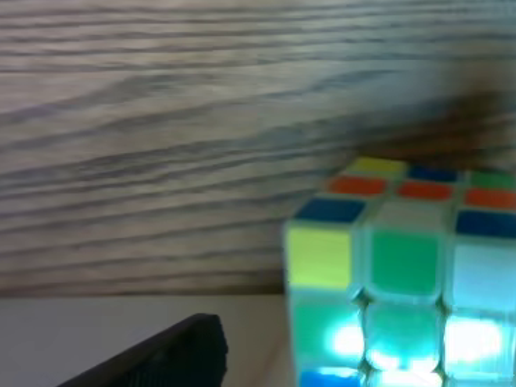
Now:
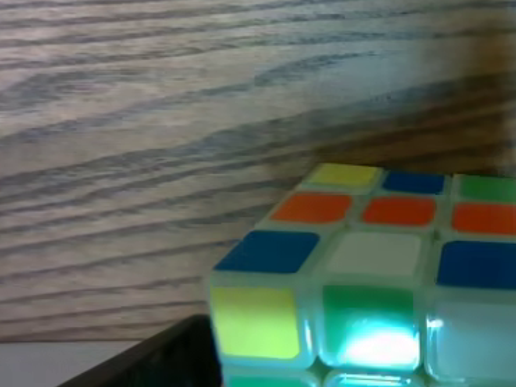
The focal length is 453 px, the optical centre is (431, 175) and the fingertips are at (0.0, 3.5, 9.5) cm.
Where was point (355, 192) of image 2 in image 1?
[388, 177]
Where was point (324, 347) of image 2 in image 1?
[369, 279]
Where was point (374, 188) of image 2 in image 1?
[403, 175]
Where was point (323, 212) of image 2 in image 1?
[366, 188]
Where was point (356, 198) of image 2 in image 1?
[390, 181]
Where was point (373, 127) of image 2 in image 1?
[400, 129]
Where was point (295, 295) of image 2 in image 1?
[351, 240]
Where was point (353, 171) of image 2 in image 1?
[385, 164]
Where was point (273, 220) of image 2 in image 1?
[328, 192]
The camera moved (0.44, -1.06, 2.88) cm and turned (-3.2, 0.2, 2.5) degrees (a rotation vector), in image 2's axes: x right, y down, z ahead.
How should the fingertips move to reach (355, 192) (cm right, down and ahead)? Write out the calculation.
In image 1: (388, 177)
Lens distortion: small
Without the rotation = (388, 177) rotated by (3.2, -0.2, -2.5) degrees = (386, 154)
Shift in y = 154 - 192 = -38 px
Pixels from centre = 154 - 175 = -21 px
Depth = (focal length × move down - pixels from centre × move ahead) / shift = (453 × (-1.06) - (-21) × 2.88) / (-38) = (-480.18 - (-60.48)) / (-38) = -419.7 / (-38) = 11.0 cm
Right of the camera = (x - centre x) × depth / focal length = (355 - 431) × 11.0 / 453 = -1.8 cm
Down from the camera = (y - centre y) × depth / focal length = (192 - 175) × 11.0 / 453 = 0.4 cm
Offset = (right, down, depth) - fingertips = (-1.8, 0.4, 11.0) - (0.0, 3.5, 9.5) = (-1.8, -3.1, 1.5) cm
Would closing now pinch that exact spot? no
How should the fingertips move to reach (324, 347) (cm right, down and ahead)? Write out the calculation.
In image 1: (369, 279)
Lens distortion: small
Without the rotation = (369, 279) rotated by (3.2, -0.2, -2.5) degrees = (372, 255)
Shift in y = 255 - 347 = -92 px
Pixels from centre = 255 - 175 = 80 px
Depth = (focal length × move down - pixels from centre × move ahead) / shift = (453 × (-1.06) - 80 × 2.88) / (-92) = (-480.18 - 230.4) / (-92) = -710.58 / (-92) = 7.7 cm
Right of the camera = (x - centre x) × depth / focal length = (324 - 431) × 7.7 / 453 = -1.8 cm
Down from the camera = (y - centre y) × depth / focal length = (347 - 175) × 7.7 / 453 = 2.9 cm
Offset = (right, down, depth) - fingertips = (-1.8, 2.9, 7.7) - (0.0, 3.5, 9.5) = (-1.8, -0.6, -1.8) cm
Would closing now pinch that exact spot? maybe
